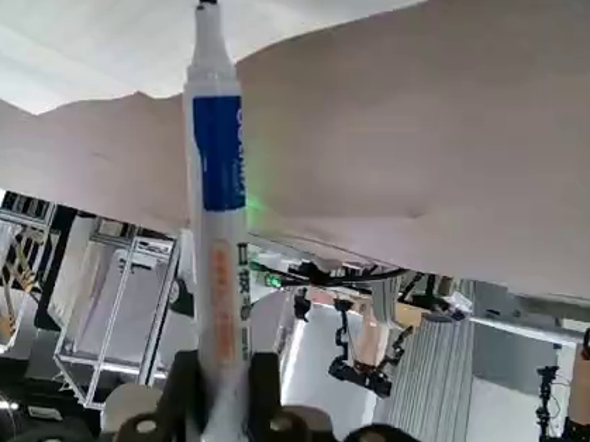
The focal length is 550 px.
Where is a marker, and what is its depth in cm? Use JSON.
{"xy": [217, 183], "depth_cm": 12.6}
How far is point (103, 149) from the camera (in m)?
0.446
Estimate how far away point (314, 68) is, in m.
0.191
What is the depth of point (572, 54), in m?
0.142
